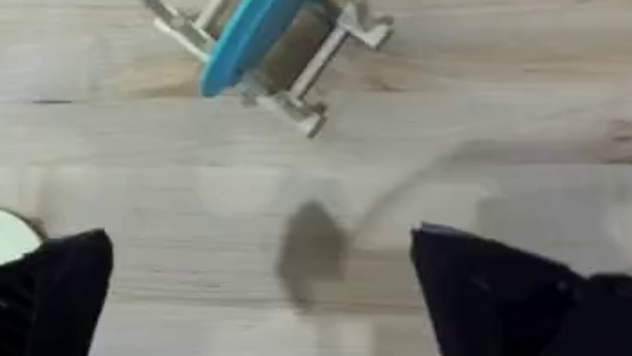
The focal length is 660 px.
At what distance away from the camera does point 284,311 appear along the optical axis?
414 mm

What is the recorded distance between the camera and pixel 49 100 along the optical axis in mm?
444

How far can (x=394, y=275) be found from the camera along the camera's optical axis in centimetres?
40.7

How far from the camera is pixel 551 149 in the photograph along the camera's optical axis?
1.314ft

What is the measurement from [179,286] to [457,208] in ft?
0.597

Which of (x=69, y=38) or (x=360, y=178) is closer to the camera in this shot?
(x=360, y=178)

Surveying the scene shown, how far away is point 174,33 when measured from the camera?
1.387 feet

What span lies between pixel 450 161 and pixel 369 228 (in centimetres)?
6.3

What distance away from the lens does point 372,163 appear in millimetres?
413

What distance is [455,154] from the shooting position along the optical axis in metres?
0.407

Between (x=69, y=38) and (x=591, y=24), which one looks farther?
(x=69, y=38)

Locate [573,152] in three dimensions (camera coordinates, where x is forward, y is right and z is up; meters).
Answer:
(0.399, 0.148, 0.014)

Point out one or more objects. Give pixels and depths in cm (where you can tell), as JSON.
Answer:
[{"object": "teal plate", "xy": [264, 2], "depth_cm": 31.1}, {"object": "rack", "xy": [286, 49]}]

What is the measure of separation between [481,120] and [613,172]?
79mm

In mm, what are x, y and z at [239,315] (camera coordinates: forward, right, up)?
(417, -49, -88)

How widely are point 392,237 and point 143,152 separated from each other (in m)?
0.172

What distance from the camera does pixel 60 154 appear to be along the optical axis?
1.444 feet
